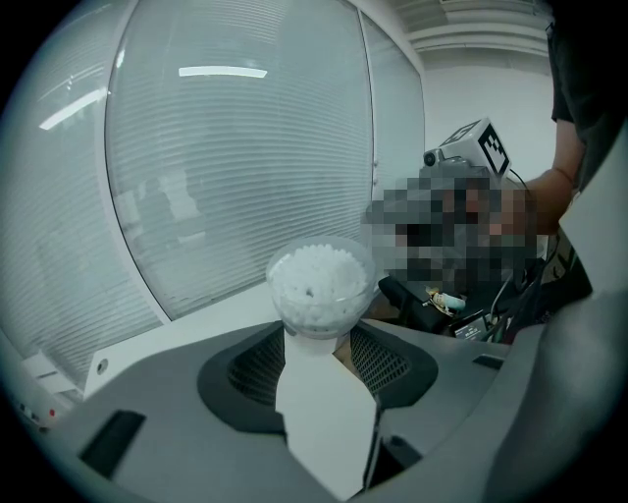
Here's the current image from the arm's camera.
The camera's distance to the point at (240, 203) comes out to 41.7cm.
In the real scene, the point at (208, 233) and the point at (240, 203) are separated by 13.2cm, point to point.
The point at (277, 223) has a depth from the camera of 51.5cm.
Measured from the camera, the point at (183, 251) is 34.7cm away.
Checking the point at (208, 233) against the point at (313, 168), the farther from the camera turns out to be the point at (313, 168).
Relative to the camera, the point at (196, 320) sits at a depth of 38.0cm.
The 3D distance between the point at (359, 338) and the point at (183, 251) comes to 48.9cm.
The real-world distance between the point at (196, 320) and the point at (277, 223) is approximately 43.1cm.
